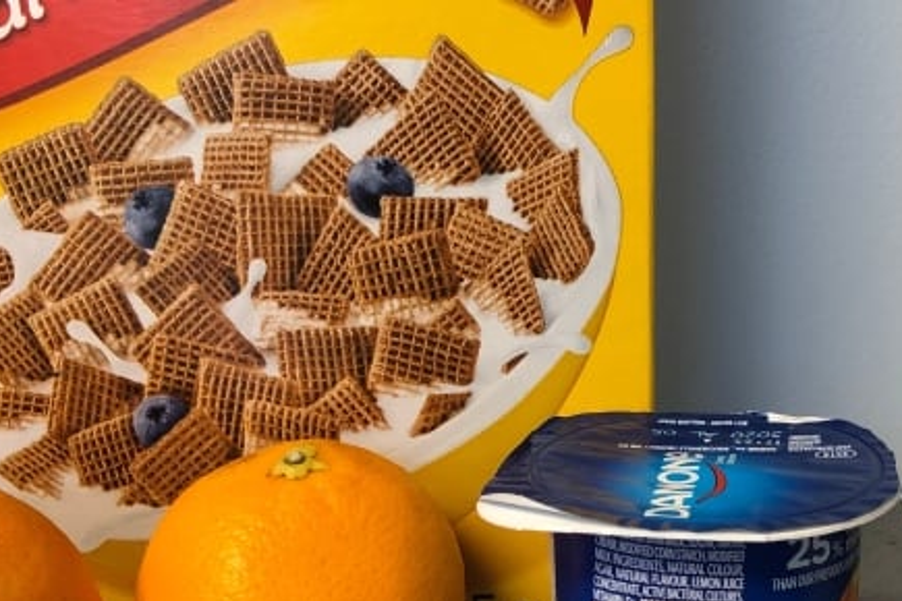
As far as I can tell, the blue foil lid at (693, 475) is 349 mm from the camera.
